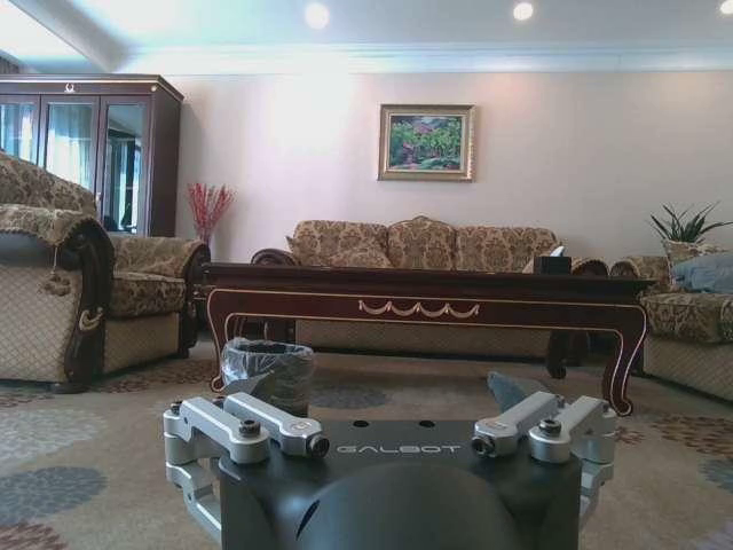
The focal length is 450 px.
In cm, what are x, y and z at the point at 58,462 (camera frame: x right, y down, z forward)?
(-70.6, 43.3, 104.3)

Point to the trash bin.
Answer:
(267,371)

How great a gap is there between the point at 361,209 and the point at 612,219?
2061 millimetres

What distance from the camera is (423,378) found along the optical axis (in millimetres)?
2186

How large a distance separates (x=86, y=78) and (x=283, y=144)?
165.0 cm

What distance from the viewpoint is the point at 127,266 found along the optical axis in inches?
95.04

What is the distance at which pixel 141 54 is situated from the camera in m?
4.072

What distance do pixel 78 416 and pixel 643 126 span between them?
424.6cm

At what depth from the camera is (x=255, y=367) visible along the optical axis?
108.5cm

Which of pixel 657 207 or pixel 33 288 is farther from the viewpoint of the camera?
pixel 657 207

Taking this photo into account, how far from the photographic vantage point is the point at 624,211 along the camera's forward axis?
363.5 cm

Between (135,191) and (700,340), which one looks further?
(135,191)

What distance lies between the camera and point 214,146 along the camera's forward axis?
156.99 inches

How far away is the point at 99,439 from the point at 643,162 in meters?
4.108

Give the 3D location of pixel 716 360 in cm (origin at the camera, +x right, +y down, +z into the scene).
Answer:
(146.5, 34.0, 183.1)

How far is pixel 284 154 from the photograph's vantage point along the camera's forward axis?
154.49 inches

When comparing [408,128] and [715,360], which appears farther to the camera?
[408,128]

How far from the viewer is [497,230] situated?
3.462m
